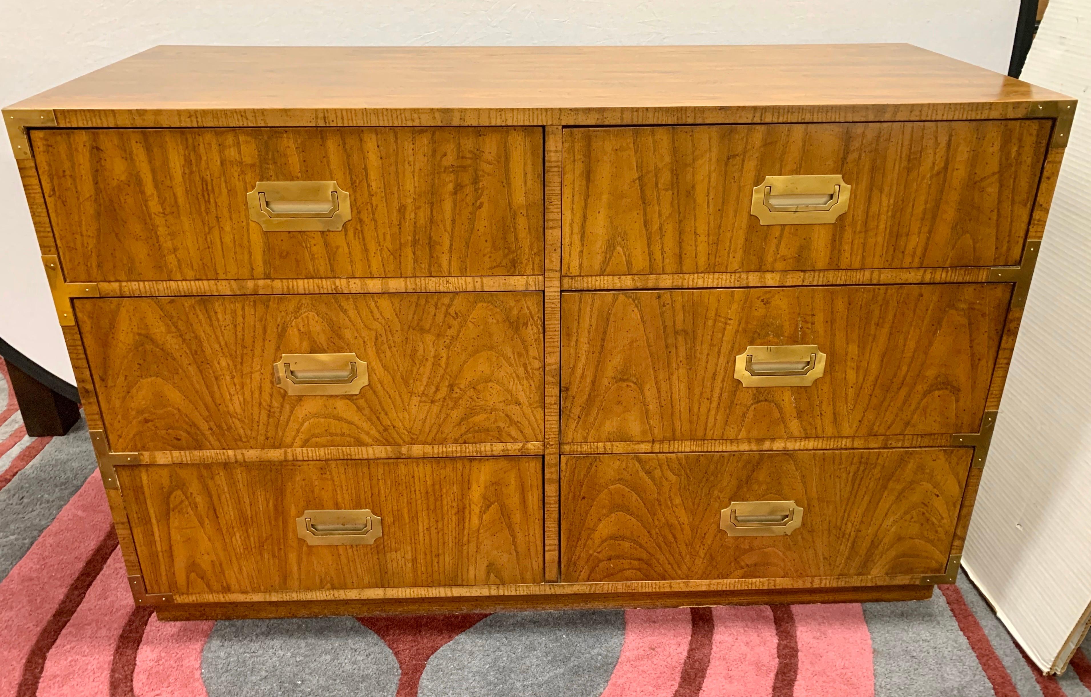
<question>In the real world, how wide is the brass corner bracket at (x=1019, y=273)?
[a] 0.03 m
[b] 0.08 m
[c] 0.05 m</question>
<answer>c</answer>
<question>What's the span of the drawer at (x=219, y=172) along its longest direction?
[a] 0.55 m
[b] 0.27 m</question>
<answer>a</answer>
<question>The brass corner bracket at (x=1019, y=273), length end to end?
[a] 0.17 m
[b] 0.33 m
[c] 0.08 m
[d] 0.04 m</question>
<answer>c</answer>
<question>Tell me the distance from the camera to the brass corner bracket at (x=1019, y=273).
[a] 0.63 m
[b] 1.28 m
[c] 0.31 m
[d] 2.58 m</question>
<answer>b</answer>
